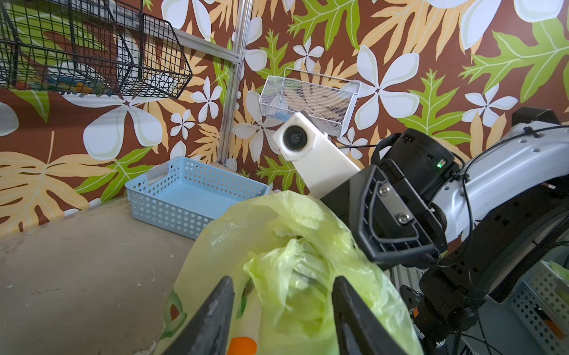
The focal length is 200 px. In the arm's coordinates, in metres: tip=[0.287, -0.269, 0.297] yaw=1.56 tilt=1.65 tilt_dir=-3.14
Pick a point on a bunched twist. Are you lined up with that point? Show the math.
Bunched twist: at (295, 270)
Going straight down, the gripper lands at: (283, 288)
Gap right in the image ≈ 0.006 m
Gap up in the image ≈ 0.010 m
Image right, in the arm's axes = (cos(yaw), sin(yaw)) = (cos(1.56), sin(1.56)) = (0.011, 1.000)
Image up, in the arm's axes = (-sin(yaw), cos(yaw)) = (-1.000, 0.011)
Move = gap right × image right + gap up × image up = 0.006 × (0.011, 1.000) + 0.010 × (-1.000, 0.011) = (-0.010, 0.006) m
Goal = tip + move = (0.287, -0.269) + (-0.010, 0.006) = (0.277, -0.263) m
Distance to move = √((-0.010)² + 0.006²) = 0.012 m
Lined up (within 0.02 m)? 0.012 < 0.02, so yes
